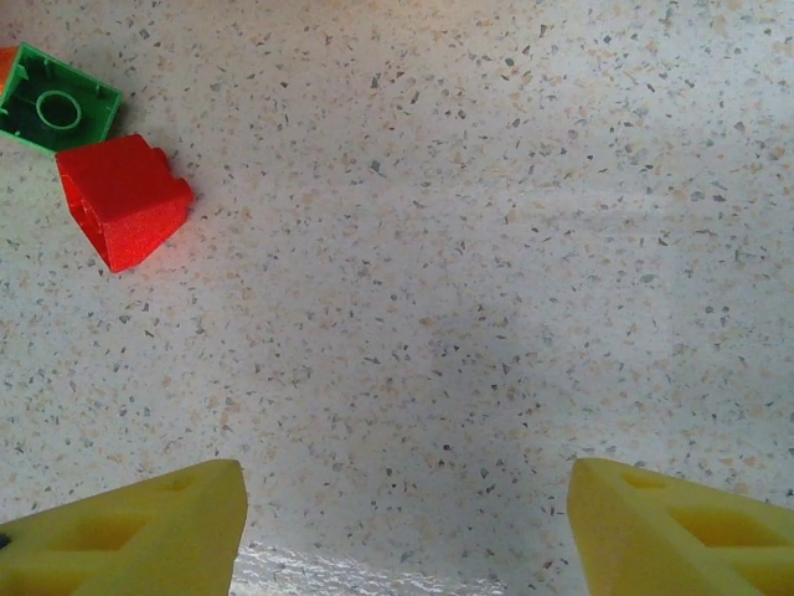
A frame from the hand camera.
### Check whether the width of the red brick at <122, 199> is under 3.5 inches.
Yes

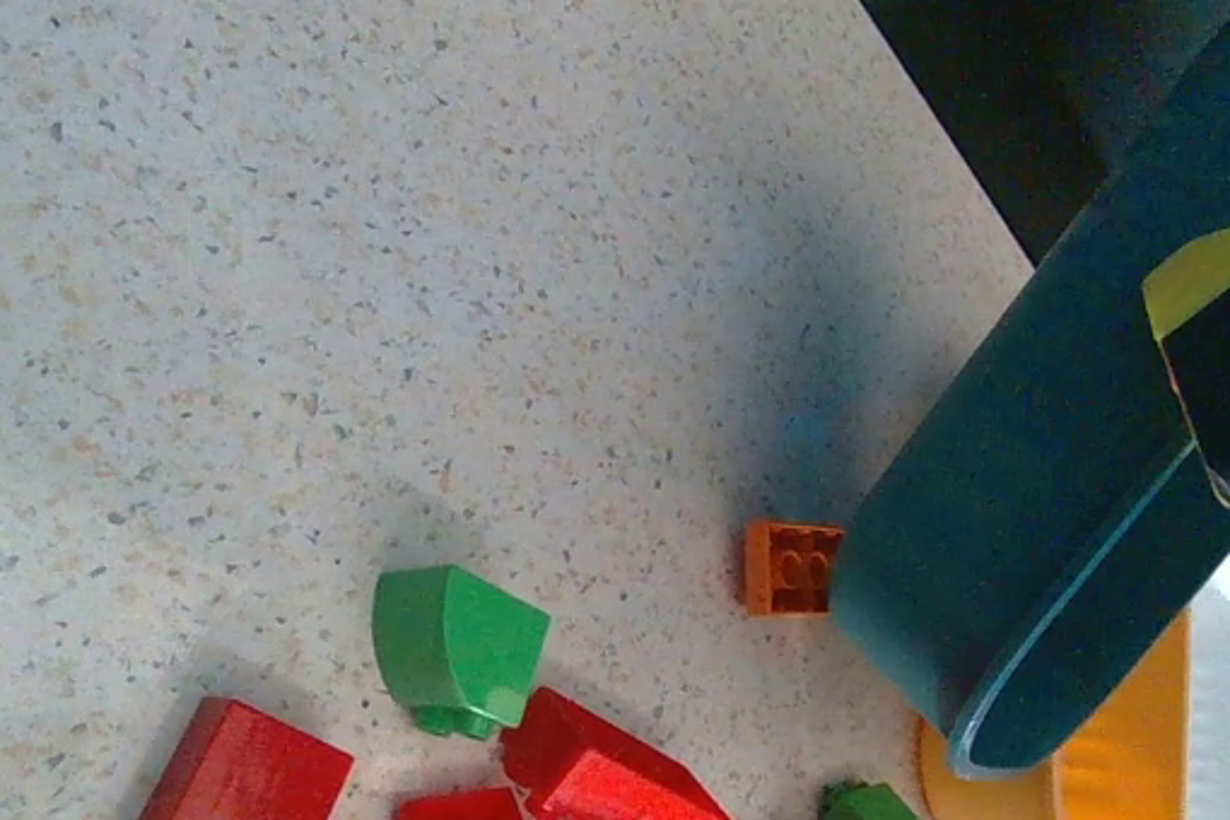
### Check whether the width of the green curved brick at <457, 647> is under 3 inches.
Yes

